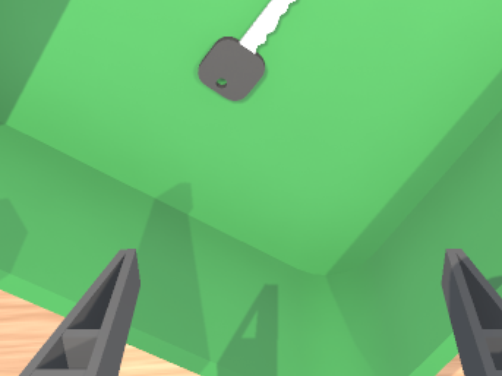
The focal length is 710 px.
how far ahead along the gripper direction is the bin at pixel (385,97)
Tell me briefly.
About 11.3cm along the axis.
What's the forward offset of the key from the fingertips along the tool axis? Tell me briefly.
I'd say 10.9cm.
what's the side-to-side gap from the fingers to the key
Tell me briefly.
Approximately 1.7cm to the left.
